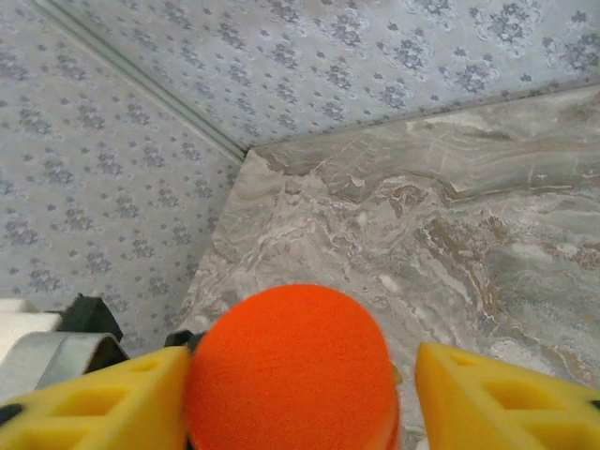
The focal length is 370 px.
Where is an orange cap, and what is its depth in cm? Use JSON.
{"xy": [291, 372], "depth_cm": 8.2}
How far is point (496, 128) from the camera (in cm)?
45.5
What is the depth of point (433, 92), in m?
0.515
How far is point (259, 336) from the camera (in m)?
0.088
